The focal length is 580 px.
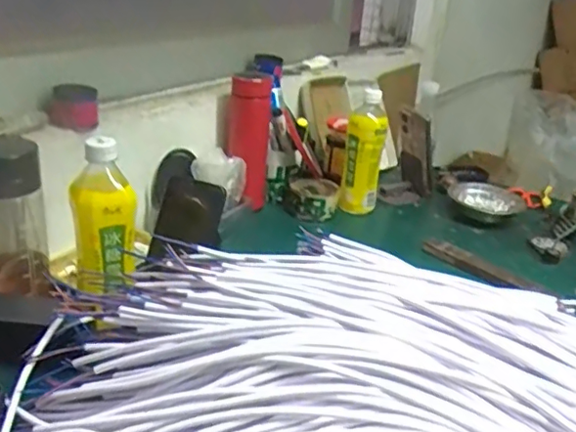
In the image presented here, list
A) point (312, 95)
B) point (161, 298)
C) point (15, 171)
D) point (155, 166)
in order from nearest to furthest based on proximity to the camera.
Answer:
point (161, 298) → point (15, 171) → point (155, 166) → point (312, 95)

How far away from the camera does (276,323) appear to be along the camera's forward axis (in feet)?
1.58

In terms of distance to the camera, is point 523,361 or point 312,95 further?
point 312,95

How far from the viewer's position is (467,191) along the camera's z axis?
1.06 metres

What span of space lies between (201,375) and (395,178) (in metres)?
0.80

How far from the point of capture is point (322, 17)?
122.6 centimetres

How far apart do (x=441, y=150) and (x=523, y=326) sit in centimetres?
166.8

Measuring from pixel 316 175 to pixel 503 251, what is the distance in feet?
1.10

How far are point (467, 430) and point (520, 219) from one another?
681 millimetres

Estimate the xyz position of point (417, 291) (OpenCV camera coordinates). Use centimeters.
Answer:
(11.7, 6.9, 52.4)

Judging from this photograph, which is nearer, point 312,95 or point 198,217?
point 198,217

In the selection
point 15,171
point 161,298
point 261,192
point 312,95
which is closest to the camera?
point 161,298

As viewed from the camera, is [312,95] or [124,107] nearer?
[124,107]

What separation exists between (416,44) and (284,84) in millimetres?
691

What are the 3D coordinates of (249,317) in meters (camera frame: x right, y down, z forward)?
(-0.033, 0.087, 0.498)

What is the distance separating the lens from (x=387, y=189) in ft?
3.66

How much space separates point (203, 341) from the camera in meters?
0.49

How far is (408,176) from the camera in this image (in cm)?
112.3

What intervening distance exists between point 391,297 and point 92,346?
274 mm

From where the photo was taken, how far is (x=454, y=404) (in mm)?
446

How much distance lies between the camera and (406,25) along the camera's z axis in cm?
161.6

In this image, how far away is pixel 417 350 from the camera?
470 mm

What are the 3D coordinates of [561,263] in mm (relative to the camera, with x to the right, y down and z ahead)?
(429, 74, 905)
